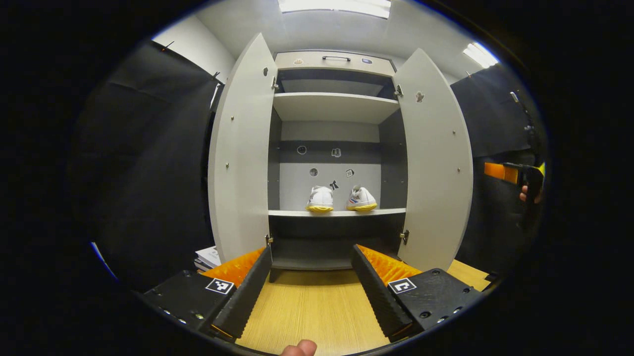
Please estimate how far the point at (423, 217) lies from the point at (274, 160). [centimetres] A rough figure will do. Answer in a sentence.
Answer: In the real scene, the point at (423, 217) and the point at (274, 160) are separated by 57 centimeters, point to point.
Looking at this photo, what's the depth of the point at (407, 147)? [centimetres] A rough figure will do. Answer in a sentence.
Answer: The camera's distance to the point at (407, 147) comes out to 46 centimeters.
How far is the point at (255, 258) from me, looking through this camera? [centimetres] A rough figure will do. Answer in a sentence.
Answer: The point at (255, 258) appears at a camera distance of 12 centimeters.
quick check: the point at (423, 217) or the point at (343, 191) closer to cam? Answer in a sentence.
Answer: The point at (423, 217) and the point at (343, 191) differ in depth, and the closer of them is the point at (423, 217).
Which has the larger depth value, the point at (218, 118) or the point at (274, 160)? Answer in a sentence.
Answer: Checking the point at (218, 118) against the point at (274, 160), the farther from the camera turns out to be the point at (274, 160).
